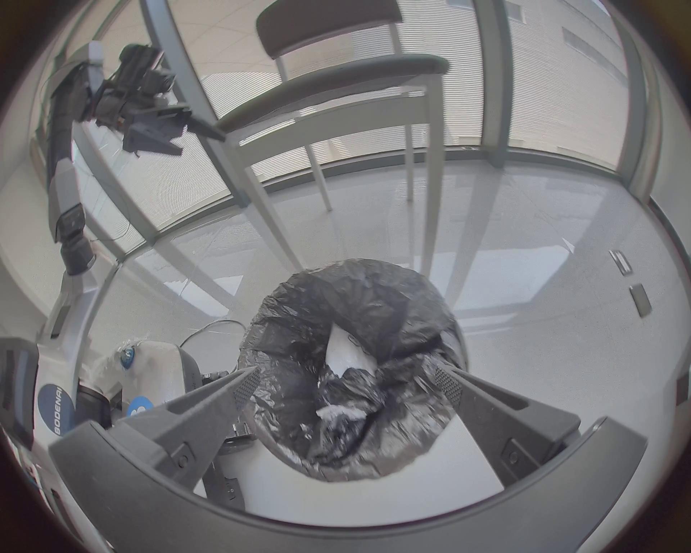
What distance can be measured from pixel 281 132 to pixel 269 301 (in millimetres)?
264

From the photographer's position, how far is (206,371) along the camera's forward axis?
0.415m

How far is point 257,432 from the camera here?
0.399ft

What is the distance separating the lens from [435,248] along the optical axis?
18.97 inches

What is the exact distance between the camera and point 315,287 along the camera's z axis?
22.8 centimetres

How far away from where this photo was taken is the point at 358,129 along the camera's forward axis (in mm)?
237

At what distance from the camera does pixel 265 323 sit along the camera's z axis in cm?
19.8

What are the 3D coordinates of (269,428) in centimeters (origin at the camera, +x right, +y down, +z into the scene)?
(-6.7, 13.4, 13.1)

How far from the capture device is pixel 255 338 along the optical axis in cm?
18.6

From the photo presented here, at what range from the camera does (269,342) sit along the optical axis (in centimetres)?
19.9

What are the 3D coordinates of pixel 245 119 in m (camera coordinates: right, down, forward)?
(-0.148, -0.236, 0.206)

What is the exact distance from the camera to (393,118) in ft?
0.702

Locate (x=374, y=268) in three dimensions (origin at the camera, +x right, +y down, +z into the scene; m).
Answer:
(0.035, -0.010, 0.215)

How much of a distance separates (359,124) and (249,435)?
574 mm
